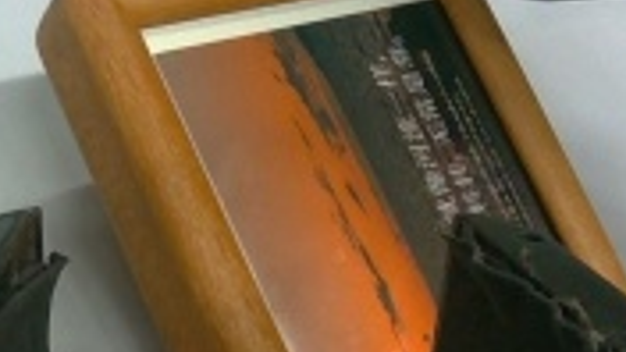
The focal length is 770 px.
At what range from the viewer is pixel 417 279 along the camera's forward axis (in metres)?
0.176

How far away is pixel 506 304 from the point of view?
0.091 meters

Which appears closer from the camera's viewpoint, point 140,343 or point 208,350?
point 208,350

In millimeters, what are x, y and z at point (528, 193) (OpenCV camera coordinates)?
(53, 5, 209)

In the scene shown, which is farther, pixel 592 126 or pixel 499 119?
pixel 592 126

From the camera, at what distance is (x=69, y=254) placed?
0.591 feet

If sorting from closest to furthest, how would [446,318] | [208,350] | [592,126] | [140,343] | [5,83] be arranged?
[446,318] < [208,350] < [140,343] < [5,83] < [592,126]

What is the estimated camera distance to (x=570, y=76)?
0.343 m

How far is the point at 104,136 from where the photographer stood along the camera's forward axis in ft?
0.472

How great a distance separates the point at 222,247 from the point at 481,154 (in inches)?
3.37

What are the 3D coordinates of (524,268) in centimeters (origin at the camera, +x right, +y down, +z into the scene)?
(2.3, 1.1, 9.1)

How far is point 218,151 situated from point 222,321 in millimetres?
36

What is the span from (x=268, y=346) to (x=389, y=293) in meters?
0.038

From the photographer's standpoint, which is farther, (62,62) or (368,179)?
(368,179)

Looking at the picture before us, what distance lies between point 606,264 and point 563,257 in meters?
0.126

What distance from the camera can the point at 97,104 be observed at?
143 mm

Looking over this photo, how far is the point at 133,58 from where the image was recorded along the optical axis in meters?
0.146

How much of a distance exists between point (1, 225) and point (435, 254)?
11.3cm

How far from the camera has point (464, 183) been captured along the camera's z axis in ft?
0.644

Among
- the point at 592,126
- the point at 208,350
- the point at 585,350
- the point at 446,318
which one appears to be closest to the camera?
the point at 585,350

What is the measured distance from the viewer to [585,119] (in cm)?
32.8

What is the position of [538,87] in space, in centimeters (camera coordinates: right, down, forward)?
(8.6, -3.4, 32.7)

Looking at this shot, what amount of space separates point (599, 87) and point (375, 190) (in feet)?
0.664
